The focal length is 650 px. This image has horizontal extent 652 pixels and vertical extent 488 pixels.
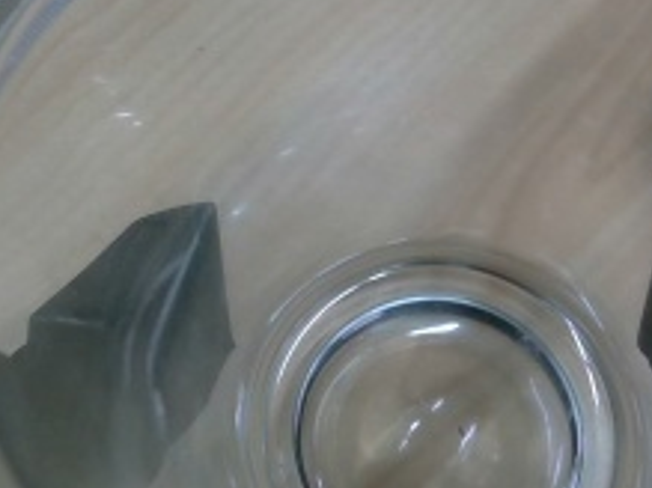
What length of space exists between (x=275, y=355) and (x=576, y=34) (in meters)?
0.12

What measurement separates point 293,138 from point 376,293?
5.3cm

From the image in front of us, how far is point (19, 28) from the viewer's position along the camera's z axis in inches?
6.64

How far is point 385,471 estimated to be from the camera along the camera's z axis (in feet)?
0.33

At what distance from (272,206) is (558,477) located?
0.262ft

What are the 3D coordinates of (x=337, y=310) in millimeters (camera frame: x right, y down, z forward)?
(2, 12, 113)

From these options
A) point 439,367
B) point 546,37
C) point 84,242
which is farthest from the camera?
point 546,37

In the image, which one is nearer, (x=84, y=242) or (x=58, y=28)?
(x=84, y=242)

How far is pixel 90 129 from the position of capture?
5.93 inches

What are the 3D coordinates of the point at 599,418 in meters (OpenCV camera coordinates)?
(0.044, 0.028, 0.100)

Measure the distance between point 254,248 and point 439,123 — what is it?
5.5 cm

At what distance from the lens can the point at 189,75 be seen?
0.530 feet

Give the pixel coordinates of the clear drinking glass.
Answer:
(400, 361)

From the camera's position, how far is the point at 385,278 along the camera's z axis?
0.384 ft

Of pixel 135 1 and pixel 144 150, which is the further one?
pixel 135 1

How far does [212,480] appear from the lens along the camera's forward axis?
0.10 metres

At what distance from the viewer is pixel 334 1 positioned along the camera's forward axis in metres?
0.17

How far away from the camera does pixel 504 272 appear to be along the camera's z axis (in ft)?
0.39
